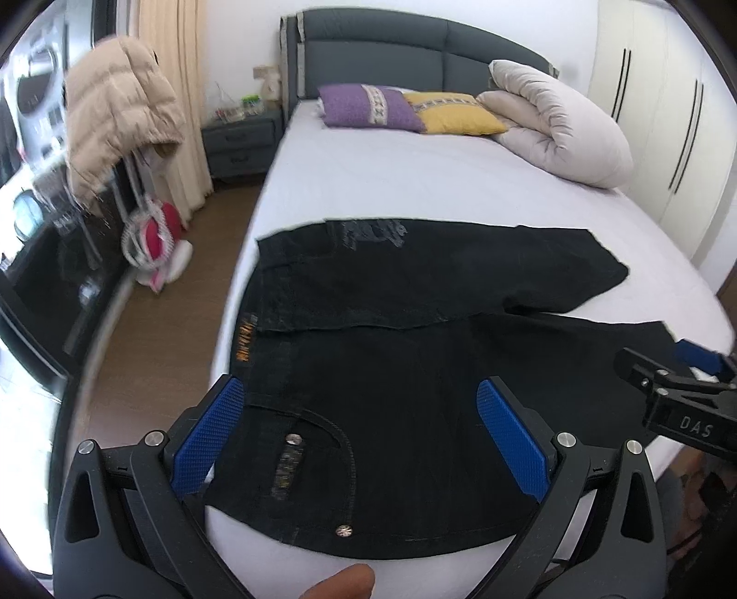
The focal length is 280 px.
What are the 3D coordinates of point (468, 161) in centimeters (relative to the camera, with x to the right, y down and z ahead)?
(37.1, -48.9, 83.7)

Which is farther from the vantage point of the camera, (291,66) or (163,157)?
(291,66)

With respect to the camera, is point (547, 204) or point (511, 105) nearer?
point (547, 204)

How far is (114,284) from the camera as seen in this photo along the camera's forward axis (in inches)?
39.16

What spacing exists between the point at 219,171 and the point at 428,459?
191.2 centimetres

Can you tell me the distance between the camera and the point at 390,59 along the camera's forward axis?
135.4 cm

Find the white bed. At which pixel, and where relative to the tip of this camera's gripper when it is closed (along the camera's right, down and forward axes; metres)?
(415, 184), offset (0.134, -0.320, 0.502)

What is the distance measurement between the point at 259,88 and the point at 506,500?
7.334 feet

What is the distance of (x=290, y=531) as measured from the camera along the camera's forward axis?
0.188 metres

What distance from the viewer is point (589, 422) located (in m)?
0.254

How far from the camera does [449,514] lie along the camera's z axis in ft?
0.671

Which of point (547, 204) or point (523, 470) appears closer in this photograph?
point (523, 470)

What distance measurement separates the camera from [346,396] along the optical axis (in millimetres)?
283

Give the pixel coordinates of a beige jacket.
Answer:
(120, 115)

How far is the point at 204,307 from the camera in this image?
1.053 m

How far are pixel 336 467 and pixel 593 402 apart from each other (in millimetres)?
340

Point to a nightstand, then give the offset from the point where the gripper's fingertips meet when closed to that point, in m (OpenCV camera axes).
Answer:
[240,138], offset (-0.723, -1.045, 1.293)

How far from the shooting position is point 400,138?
3.075 feet

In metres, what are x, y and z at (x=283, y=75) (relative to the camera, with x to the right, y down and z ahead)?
(-0.497, -1.518, 1.395)

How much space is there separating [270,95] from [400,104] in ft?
3.487
